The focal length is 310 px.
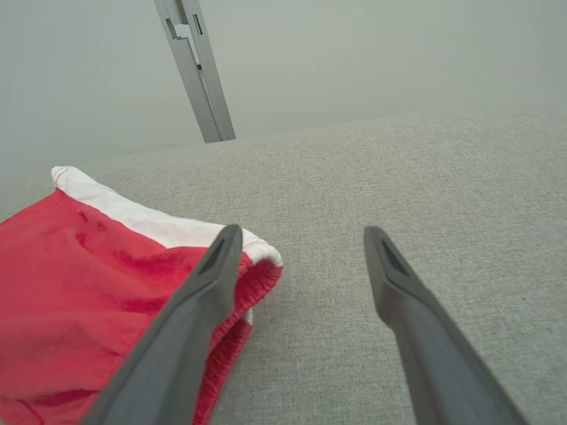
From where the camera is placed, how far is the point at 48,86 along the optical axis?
64.5 centimetres

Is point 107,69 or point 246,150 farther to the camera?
point 107,69

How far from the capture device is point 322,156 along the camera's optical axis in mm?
322

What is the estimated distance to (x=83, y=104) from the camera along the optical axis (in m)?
0.671

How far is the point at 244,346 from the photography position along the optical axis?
0.562 feet

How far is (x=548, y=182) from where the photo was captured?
0.781 ft

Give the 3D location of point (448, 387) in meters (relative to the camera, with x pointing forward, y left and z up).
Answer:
(0.056, -0.031, -0.033)

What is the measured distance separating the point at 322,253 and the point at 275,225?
0.048m

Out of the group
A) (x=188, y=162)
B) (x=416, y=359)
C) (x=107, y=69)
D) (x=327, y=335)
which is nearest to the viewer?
(x=416, y=359)

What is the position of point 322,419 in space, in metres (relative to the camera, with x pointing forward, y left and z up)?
(0.141, -0.018, -0.096)

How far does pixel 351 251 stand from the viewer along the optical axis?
8.25 inches

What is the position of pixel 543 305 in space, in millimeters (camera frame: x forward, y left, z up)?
(161, -142, -51)

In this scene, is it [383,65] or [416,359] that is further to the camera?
[383,65]

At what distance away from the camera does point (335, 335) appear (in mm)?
168

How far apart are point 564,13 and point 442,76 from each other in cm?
25.3

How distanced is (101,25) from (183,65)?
0.163 metres

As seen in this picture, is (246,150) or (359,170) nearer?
(359,170)

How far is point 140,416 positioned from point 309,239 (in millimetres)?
178

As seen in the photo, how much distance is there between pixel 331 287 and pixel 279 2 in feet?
1.879

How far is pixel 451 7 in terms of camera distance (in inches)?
22.01

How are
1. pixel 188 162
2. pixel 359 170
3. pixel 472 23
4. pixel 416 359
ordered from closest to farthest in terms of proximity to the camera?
pixel 416 359 → pixel 359 170 → pixel 188 162 → pixel 472 23

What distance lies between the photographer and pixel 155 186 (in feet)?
1.061
